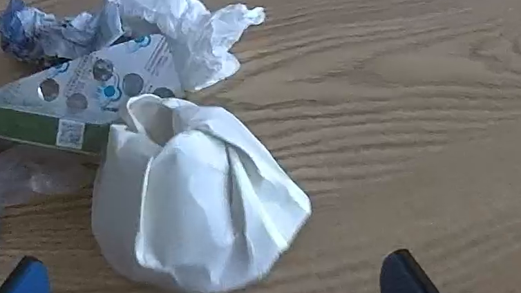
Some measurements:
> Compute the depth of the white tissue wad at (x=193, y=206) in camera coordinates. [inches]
That's 5.0 in.
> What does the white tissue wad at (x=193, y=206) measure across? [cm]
Looks like 7.2 cm.
